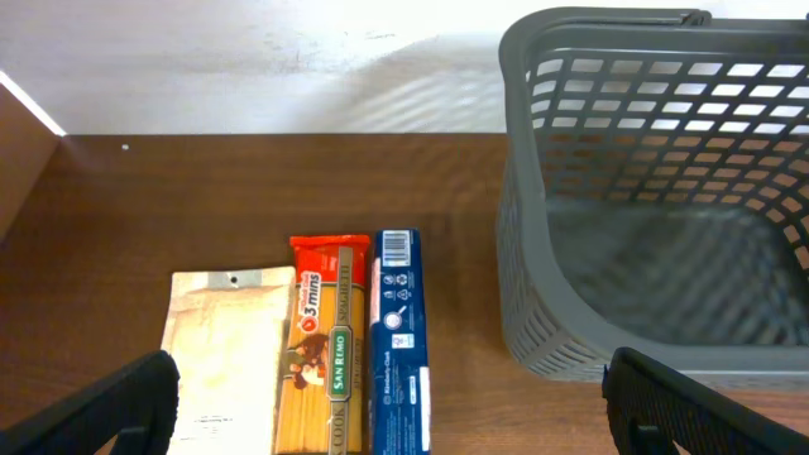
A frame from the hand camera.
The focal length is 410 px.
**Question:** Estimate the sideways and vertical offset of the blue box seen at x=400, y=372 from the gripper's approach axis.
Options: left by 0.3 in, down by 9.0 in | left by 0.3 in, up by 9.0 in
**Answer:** left by 0.3 in, down by 9.0 in

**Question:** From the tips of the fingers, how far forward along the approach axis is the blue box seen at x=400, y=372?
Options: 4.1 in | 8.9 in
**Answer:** 8.9 in

